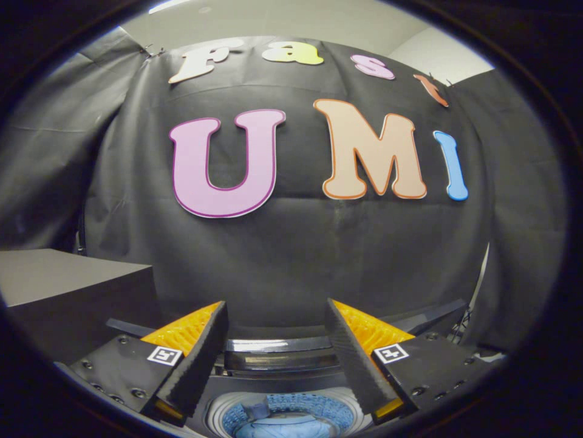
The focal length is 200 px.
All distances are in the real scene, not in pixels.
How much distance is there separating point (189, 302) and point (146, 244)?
20.7 centimetres

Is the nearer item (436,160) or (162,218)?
(162,218)

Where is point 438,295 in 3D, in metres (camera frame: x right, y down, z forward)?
(0.477, 0.271, 0.458)

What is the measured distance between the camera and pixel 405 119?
471 mm

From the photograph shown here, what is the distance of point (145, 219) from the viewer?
0.421 meters

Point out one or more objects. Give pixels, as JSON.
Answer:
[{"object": "washing machine lid", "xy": [434, 314]}, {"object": "round tub", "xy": [228, 413]}, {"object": "clothes", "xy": [283, 426]}, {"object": "grey box-shaped block", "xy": [63, 280]}]

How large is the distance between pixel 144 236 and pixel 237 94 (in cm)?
51.5

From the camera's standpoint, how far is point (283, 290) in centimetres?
43.4

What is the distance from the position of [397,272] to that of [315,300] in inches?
9.07

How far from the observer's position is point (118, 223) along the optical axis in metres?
0.402

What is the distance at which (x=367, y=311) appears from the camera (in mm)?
444

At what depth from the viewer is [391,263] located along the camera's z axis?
45.1cm

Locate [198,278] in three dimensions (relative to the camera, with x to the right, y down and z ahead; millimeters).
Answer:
(-224, 165, 423)

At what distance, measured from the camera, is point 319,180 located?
1.456 feet

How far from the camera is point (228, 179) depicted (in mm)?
434

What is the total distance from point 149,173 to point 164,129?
0.513ft
